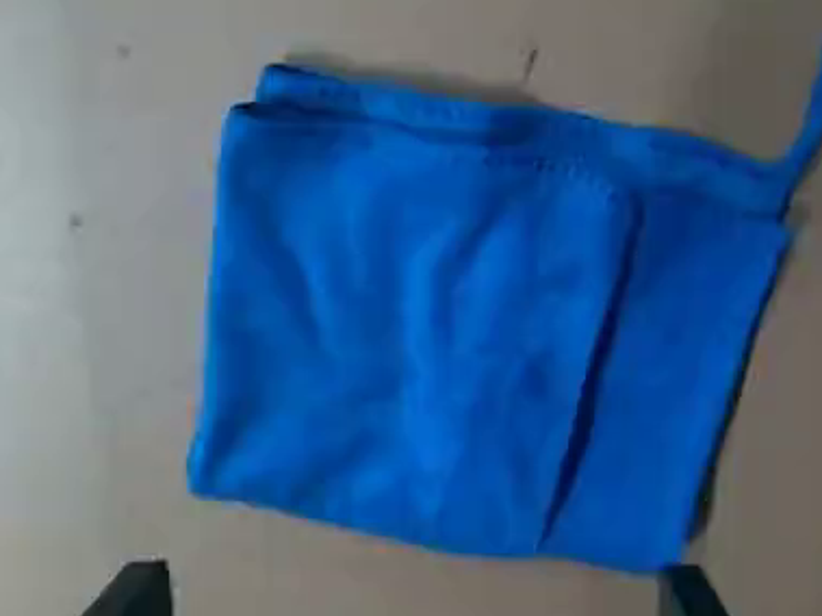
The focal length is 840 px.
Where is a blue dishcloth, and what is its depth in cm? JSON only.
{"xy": [486, 309], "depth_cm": 25.7}
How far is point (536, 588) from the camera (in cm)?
30.6
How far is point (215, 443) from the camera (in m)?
0.273
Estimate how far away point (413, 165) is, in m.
0.244
